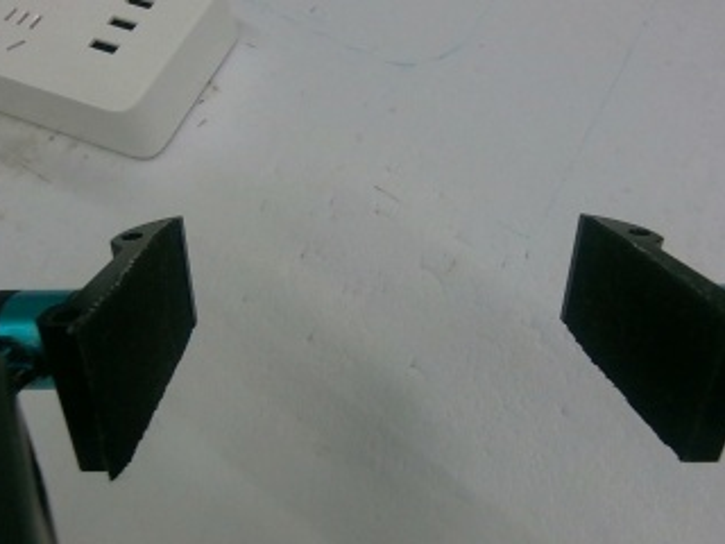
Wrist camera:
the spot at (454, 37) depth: 9.6 inches.
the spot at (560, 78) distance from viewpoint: 9.3 inches.
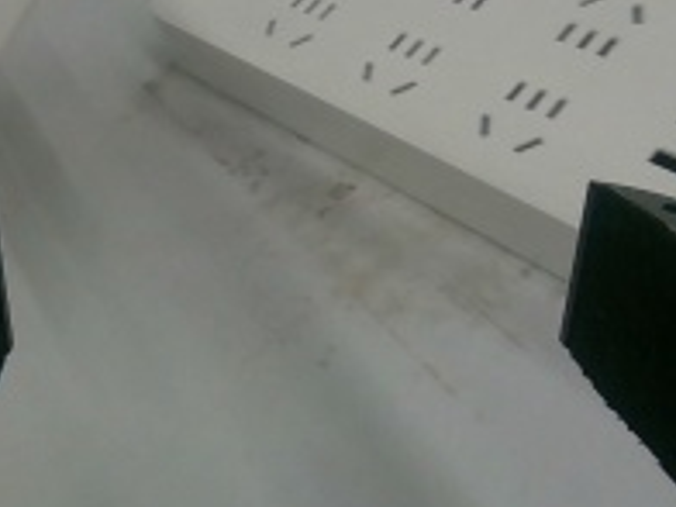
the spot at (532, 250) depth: 8.8 inches.
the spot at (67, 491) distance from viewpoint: 8.5 inches.
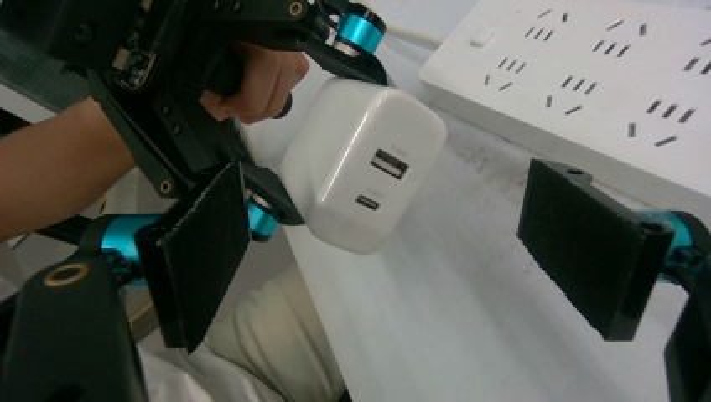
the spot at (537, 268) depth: 7.4 inches.
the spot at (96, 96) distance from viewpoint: 6.4 inches.
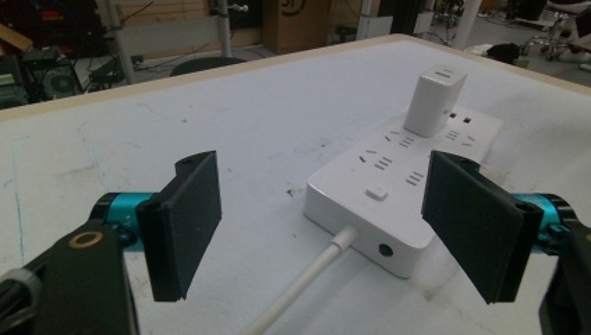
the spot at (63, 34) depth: 80.6 inches.
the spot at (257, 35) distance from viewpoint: 103.8 inches.
